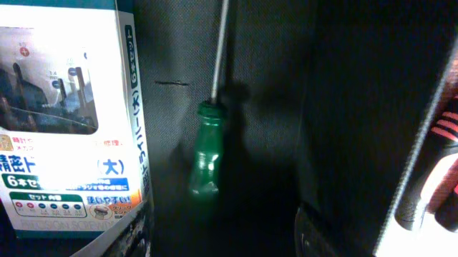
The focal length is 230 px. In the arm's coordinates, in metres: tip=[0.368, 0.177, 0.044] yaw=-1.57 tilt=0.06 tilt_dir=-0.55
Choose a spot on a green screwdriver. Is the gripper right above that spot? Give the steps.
Green screwdriver: pixel (204, 189)
Where the gripper would land: (224, 154)
Gap right in the image ~ -0.012 m
Gap up in the image ~ -0.016 m
Image right, in the arm's axes = (cos(yaw), sin(yaw)) = (cos(-1.57), sin(-1.57)) = (0.001, -1.000)
Image up, in the arm's axes = (-sin(yaw), cos(yaw)) = (1.000, 0.001)
Move = gap right * image right + gap up * image up = -0.012 * (0.001, -1.000) + (-0.016) * (1.000, 0.001) = (-0.016, 0.012) m
Goal = tip + move = (0.368, 0.177) + (-0.016, 0.012) = (0.352, 0.189) m
Distance to move = sqrt((-0.016)**2 + 0.012**2) = 0.02000 m
Lined up (within 0.02 m)? 0.02000 >= 0.02, so no
